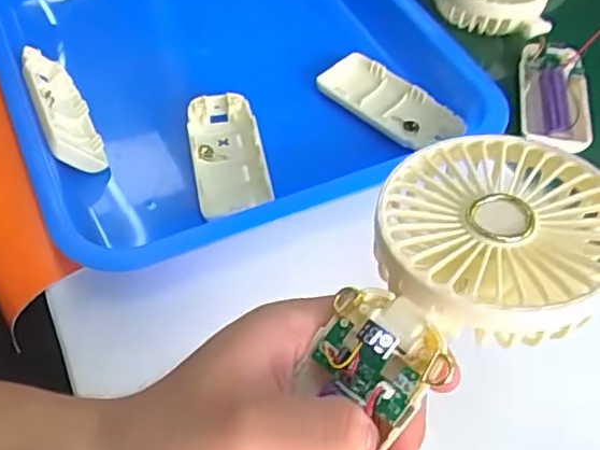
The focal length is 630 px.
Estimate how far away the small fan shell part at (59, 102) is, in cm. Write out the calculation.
Edge pixels: (32, 47), (86, 173)
True size ≈ 9.4 cm
Size in pixels = √((86 − 32)² + (173 − 47)²) = 137 px
Distance = focal length × true size ÷ size in pixels = 630 × 9.4 ÷ 137 = 43.2 cm
